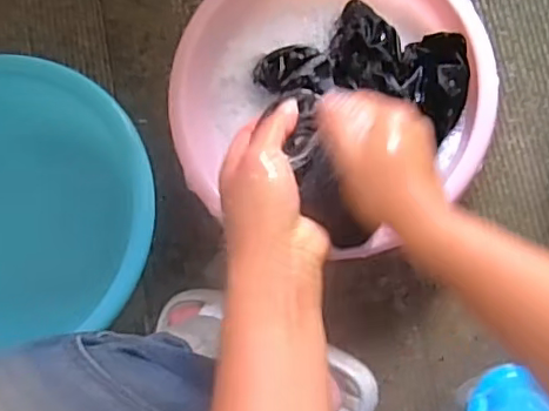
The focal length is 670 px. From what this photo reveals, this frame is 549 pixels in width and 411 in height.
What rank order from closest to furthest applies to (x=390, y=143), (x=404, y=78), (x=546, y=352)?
(x=546, y=352)
(x=390, y=143)
(x=404, y=78)

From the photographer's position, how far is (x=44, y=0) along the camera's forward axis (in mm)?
896

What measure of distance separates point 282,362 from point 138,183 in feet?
1.359

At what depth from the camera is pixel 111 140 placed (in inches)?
31.61

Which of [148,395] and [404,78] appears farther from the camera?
[404,78]

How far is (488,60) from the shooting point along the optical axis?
0.666 metres

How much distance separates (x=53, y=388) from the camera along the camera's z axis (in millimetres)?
419

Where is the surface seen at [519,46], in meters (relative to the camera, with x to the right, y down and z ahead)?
(0.298, -0.194, 0.764)

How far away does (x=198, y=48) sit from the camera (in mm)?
748

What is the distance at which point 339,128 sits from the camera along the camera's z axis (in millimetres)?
420

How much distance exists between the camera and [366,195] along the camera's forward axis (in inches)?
16.12

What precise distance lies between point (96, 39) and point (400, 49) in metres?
0.396

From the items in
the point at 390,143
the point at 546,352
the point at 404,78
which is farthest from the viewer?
the point at 404,78

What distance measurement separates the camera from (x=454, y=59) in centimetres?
69.4

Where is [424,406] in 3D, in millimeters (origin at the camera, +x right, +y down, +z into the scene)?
(174, 229, 765)

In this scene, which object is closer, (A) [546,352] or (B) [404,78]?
(A) [546,352]

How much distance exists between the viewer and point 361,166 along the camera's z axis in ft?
1.341

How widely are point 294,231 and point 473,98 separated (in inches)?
14.45

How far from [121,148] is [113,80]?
0.136m

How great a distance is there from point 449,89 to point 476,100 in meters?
0.032

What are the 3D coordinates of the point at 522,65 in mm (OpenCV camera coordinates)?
(301, -170, 761)

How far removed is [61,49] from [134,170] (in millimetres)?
241

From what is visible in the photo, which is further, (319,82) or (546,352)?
(319,82)
